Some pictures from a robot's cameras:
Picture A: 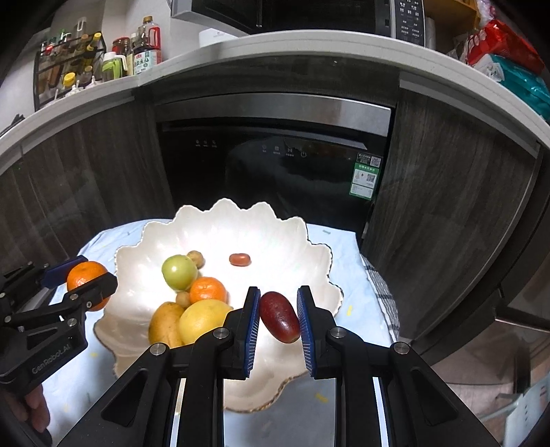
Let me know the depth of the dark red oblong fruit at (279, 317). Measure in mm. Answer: 109 millimetres
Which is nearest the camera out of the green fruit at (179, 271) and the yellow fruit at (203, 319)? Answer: The yellow fruit
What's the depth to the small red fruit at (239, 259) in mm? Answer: 292 millimetres
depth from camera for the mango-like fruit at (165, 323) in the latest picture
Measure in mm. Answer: 188 millimetres
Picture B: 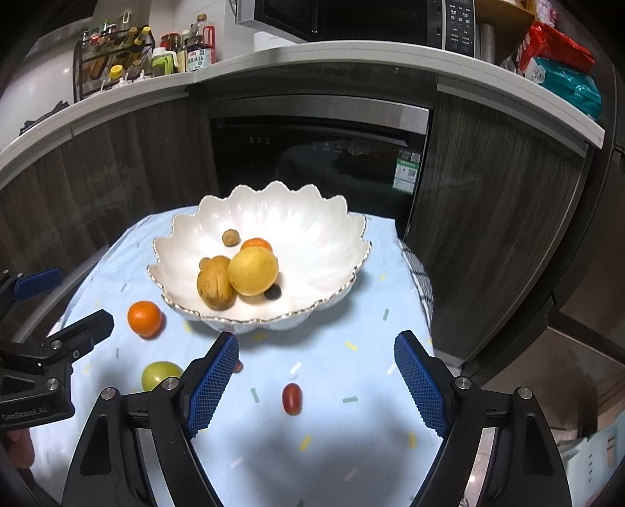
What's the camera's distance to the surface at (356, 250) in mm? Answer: 286 millimetres
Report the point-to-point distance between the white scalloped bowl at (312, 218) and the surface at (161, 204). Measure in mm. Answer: 509 millimetres
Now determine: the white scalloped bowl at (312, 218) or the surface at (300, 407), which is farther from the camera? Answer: The white scalloped bowl at (312, 218)
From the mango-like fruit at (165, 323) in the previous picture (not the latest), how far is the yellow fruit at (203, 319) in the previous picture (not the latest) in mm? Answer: 56 millimetres
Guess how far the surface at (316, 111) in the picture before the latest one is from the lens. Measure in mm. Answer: 310 millimetres
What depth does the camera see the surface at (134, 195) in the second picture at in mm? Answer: 494 millimetres
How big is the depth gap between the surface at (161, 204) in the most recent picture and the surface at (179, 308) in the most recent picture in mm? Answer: 392 millimetres
